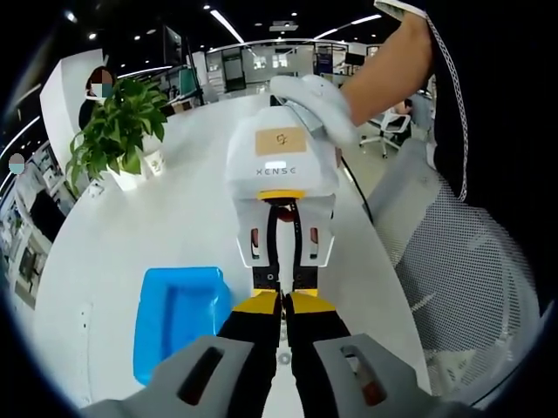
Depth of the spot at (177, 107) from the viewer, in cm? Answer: 204.4cm
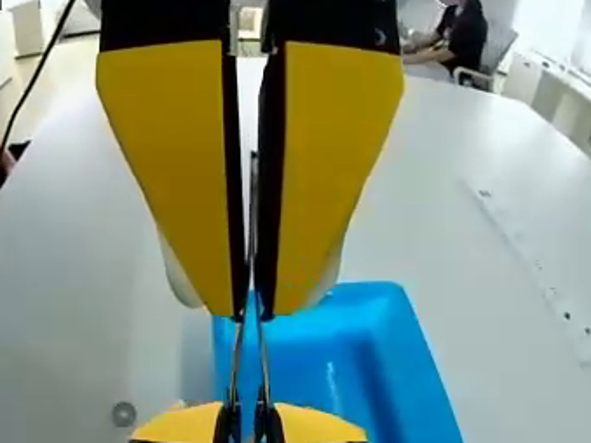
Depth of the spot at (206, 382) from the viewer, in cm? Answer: 21.3cm
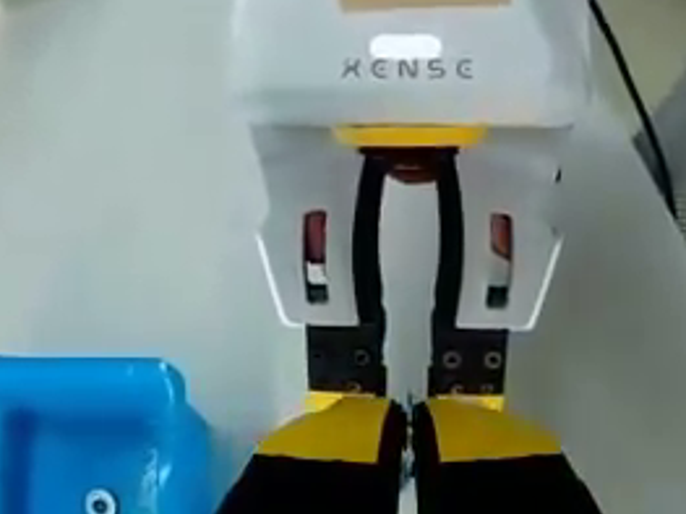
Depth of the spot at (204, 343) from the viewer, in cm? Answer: 24.7cm
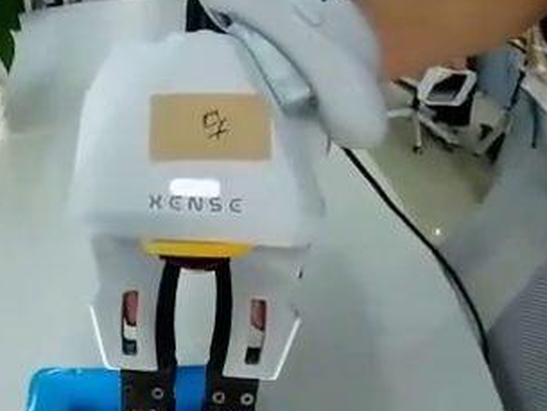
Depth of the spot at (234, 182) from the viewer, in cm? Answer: 8.1cm
